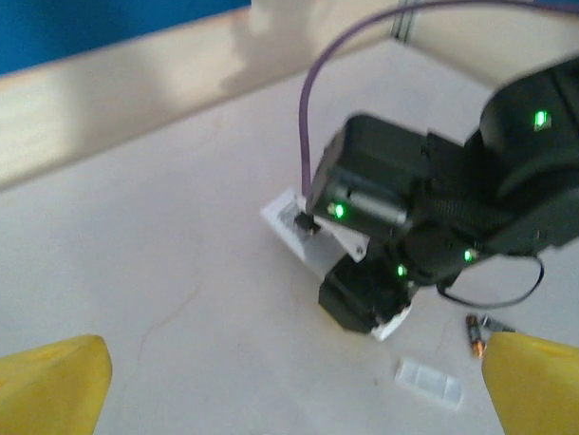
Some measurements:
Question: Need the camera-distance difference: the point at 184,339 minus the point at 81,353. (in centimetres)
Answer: Around 28.7 centimetres.

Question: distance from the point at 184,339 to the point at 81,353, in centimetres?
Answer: Around 30.6 centimetres.

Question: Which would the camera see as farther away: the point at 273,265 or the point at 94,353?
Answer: The point at 273,265.

